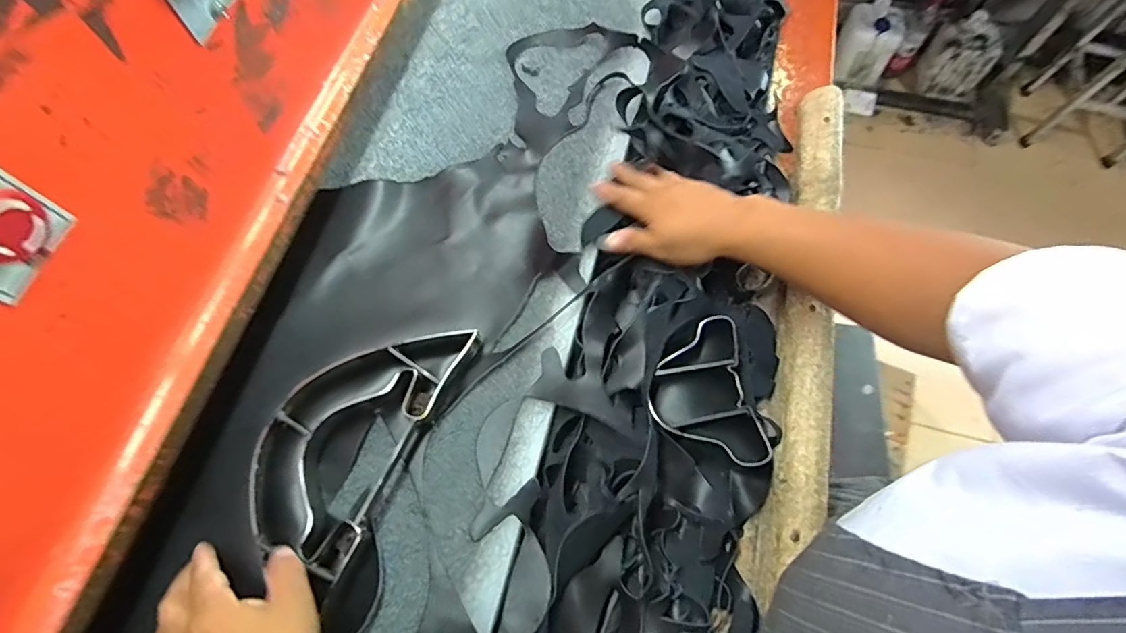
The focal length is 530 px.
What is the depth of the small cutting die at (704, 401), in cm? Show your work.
Opposite edges: (730, 317), (731, 460)
Actual size ~ 12.7 cm
Size in pixels = sqrt((731 - 730)**2 + (460 - 317)**2) = 143 px
Distance = focal length * actual size / size in pixels = 530 * 12.7 / 143 = 47.1 cm
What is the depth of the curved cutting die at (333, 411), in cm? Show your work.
Opposite edges: (471, 329), (319, 580)
Actual size ~ 24.8 cm
Size in pixels = sqrt((471 - 319)**2 + (580 - 329)**2) = 293 px
Distance = focal length * actual size / size in pixels = 530 * 24.8 / 293 = 44.9 cm
